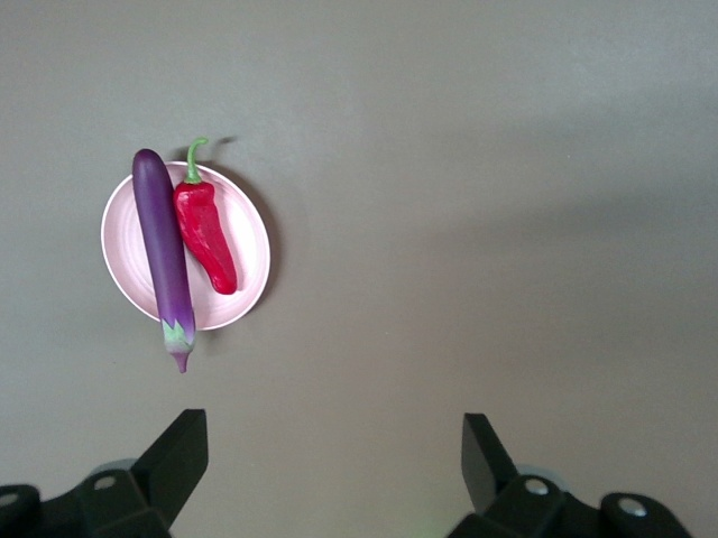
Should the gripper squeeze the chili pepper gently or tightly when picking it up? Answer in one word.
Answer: Gently
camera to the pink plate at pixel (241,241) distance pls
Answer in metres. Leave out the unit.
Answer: 0.510
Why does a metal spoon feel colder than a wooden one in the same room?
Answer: Metal conducts heat away from your hand faster than wood does.
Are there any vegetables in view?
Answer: Yes, there are.
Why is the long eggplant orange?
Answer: The eggplant isn't orange; it's purple.
